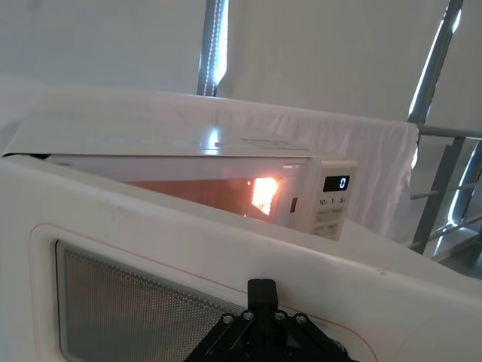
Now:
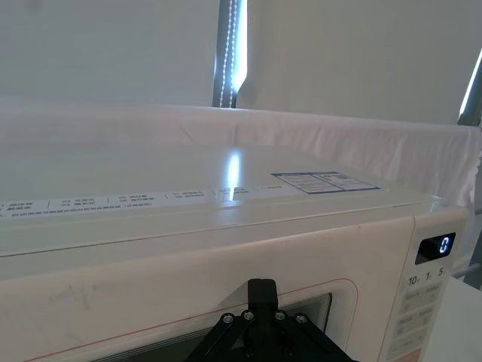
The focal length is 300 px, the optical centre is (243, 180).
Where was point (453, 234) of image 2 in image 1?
[348, 176]
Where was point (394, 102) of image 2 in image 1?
[350, 99]
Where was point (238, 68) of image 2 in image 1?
[219, 65]
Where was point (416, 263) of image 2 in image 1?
[324, 191]
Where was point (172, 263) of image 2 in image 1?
[190, 164]
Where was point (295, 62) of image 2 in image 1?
[266, 62]
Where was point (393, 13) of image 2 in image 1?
[349, 25]
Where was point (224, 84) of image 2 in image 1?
[207, 78]
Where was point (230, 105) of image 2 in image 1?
[212, 94]
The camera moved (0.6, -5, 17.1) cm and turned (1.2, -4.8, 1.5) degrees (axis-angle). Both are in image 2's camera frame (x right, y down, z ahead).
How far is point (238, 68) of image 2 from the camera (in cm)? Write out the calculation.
In image 1: (219, 65)
Lens distortion: small
With the camera's turn undone = (219, 65) rotated by (-1.2, 4.8, -1.5) degrees = (241, 73)
Parallax in y = 73 − 68 = 5 px, too small to triangulate
Depth by eye ≈ 74.2 cm
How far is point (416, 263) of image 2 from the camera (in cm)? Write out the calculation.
In image 1: (324, 191)
Lens distortion: small
With the camera's turn undone = (324, 191) rotated by (-1.2, 4.8, -1.5) degrees = (352, 195)
Parallax in y = 195 − 263 = -68 px
Pixels from centre = 195 − 180 = 15 px
Depth = (focal length × move down − pixels from centre × move ahead) ÷ parallax = (300 × (-5) − 15 × 17.1) ÷ (-68) = (-1500 − 256.5) ÷ (-68) = -1756.5 ÷ (-68) = 25.8 cm
